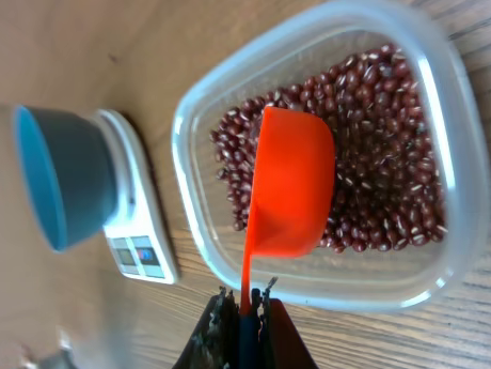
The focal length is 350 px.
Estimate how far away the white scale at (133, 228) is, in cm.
42.5
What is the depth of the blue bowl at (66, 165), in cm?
36.3
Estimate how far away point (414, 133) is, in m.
0.148
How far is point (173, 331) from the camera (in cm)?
45.2
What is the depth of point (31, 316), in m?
1.046
